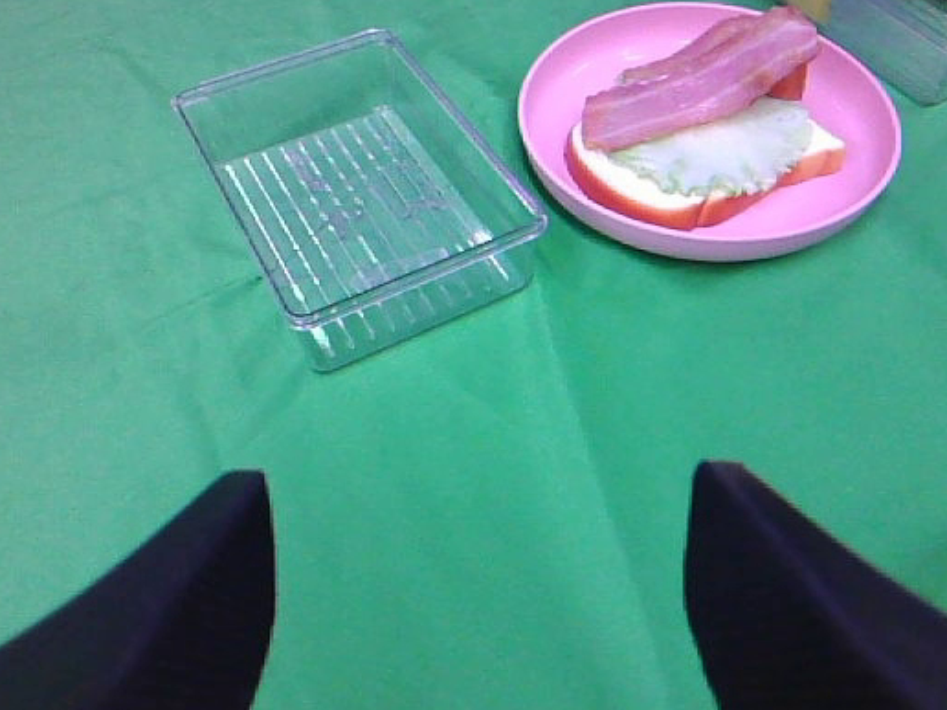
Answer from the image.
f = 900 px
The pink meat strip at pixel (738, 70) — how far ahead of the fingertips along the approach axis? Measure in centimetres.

40.8 centimetres from the fingertips.

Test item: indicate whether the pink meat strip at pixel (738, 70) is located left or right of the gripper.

My answer: right.

